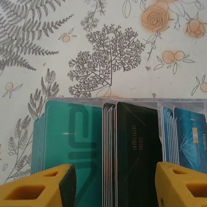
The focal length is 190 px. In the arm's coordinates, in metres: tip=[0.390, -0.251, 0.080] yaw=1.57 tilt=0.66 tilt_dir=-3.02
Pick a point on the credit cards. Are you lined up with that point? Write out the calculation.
Credit cards: at (67, 136)
Going straight down, the gripper lands at: (117, 169)
Error right in the image ≈ -0.028 m
Error up in the image ≈ 0.019 m
Image right, in the arm's axes = (cos(yaw), sin(yaw)) = (cos(1.57), sin(1.57)) = (0.001, 1.000)
Image up, in the arm's axes = (-sin(yaw), cos(yaw)) = (-1.000, 0.001)
Move = error right * image right + error up * image up = -0.028 * (0.001, 1.000) + 0.019 * (-1.000, 0.001) = (-0.019, -0.028) m
Target = tip + move = (0.390, -0.251) + (-0.019, -0.028) = (0.371, -0.279) m
Length of the move = sqrt((-0.019)^2 + (-0.028)^2) = 0.034 m
Lined up (within 0.02 m)? 0.034 >= 0.02, so no
